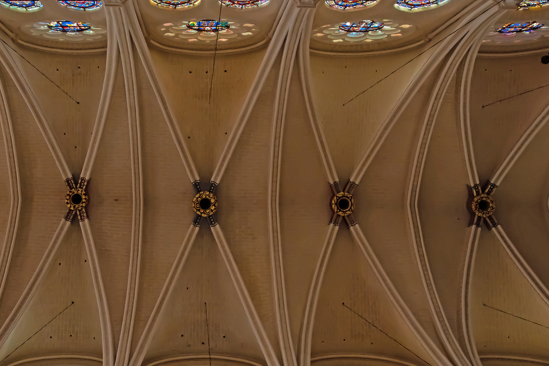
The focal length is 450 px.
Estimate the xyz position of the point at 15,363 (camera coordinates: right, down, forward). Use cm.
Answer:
(-769, 534, 1246)

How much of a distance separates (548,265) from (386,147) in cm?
630

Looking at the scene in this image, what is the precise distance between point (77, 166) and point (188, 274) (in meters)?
4.83

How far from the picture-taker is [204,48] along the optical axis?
1353 centimetres

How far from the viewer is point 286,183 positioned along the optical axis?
14545 mm

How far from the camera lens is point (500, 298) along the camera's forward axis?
15.0m

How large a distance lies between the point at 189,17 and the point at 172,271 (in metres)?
7.25

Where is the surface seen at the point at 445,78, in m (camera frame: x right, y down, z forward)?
(4.64, -2.86, 13.24)

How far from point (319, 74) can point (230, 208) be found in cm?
488

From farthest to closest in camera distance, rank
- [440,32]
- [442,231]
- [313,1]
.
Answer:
[442,231] → [440,32] → [313,1]

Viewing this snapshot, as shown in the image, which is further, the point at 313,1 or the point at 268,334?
the point at 268,334

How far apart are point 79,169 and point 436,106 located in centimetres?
1084

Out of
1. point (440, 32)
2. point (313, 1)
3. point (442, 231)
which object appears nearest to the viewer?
point (313, 1)

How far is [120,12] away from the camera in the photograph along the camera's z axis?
10558 millimetres

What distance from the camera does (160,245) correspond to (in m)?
14.0

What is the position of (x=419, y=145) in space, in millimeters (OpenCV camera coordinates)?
(4307, -1091, 14313)

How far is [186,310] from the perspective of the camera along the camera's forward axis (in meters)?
14.0

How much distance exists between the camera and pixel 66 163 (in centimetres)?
1344

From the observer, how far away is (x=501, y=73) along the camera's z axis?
14203 millimetres

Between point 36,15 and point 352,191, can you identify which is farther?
point 352,191

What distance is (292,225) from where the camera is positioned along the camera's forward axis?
573 inches

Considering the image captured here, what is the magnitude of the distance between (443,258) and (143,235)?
31.2ft
